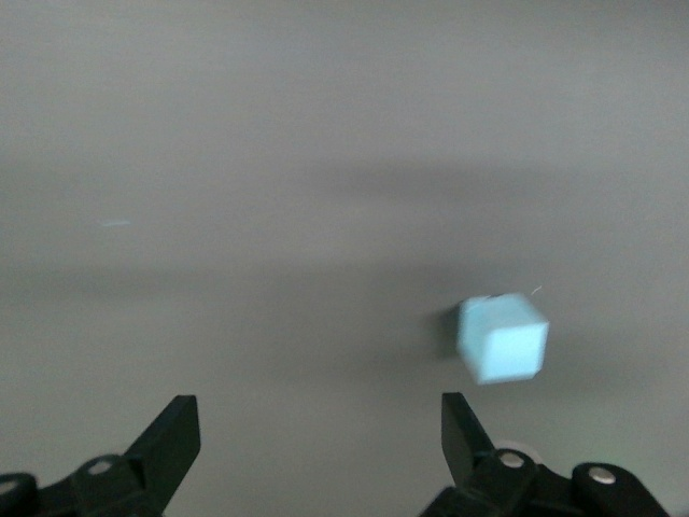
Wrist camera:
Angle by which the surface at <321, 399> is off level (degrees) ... 0°
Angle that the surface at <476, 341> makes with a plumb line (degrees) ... 0°
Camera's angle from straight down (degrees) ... 23°
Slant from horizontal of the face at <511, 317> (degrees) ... 89°
